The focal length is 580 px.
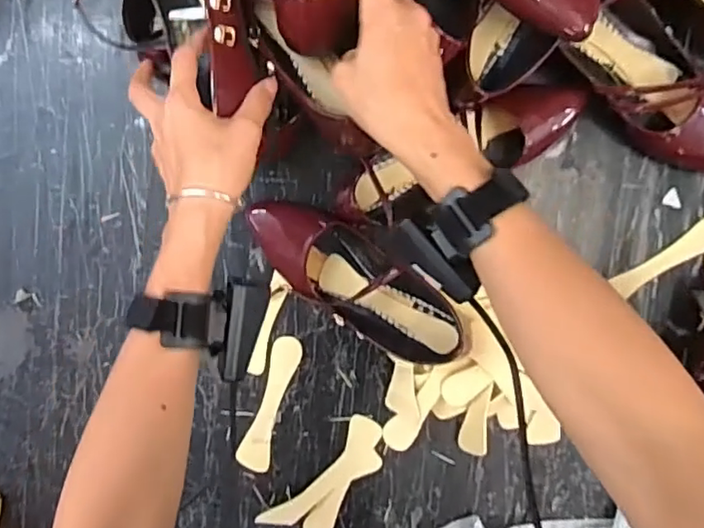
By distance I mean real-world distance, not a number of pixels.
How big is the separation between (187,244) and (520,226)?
0.656ft

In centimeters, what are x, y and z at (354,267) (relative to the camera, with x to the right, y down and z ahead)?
(0.0, 0.3, 57.5)

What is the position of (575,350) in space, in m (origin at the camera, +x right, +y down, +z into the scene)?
(0.121, 0.048, 0.341)

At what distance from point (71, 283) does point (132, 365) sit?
11.71 inches

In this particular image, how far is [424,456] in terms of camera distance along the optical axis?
62.5cm

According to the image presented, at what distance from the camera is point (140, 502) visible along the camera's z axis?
1.079ft

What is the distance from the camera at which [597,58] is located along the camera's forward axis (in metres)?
0.576

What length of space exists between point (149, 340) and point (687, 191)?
20.53 inches

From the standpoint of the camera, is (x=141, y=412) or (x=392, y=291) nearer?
(x=141, y=412)

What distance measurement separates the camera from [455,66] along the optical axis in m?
0.481

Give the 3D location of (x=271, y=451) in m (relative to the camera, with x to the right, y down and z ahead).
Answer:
(-0.087, 0.198, 0.612)

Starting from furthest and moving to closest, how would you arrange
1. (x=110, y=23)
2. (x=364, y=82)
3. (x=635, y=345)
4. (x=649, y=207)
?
(x=649, y=207), (x=110, y=23), (x=364, y=82), (x=635, y=345)

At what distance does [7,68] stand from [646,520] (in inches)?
25.04

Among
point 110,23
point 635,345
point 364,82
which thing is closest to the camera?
point 635,345

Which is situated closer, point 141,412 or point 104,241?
point 141,412

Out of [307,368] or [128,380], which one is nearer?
[128,380]

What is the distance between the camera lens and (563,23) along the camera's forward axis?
18.69 inches

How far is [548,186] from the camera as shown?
0.597 meters

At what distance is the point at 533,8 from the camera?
0.471m

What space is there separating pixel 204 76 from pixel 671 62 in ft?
1.392

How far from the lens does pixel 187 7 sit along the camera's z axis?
0.457 m

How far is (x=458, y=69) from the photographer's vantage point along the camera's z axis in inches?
18.97

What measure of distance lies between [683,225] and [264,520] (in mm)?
508
